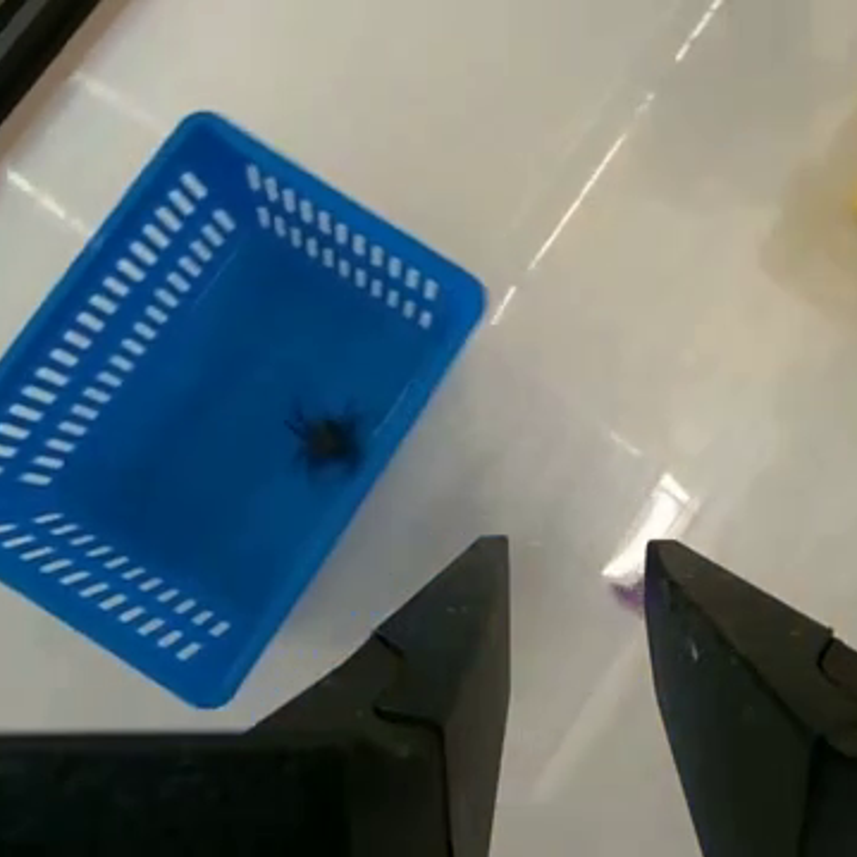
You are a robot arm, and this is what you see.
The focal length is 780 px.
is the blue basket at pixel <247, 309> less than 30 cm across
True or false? True.
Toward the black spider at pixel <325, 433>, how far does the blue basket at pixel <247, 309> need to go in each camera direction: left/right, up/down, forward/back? Right 3.0 cm, down 4.7 cm and back 0.3 cm.
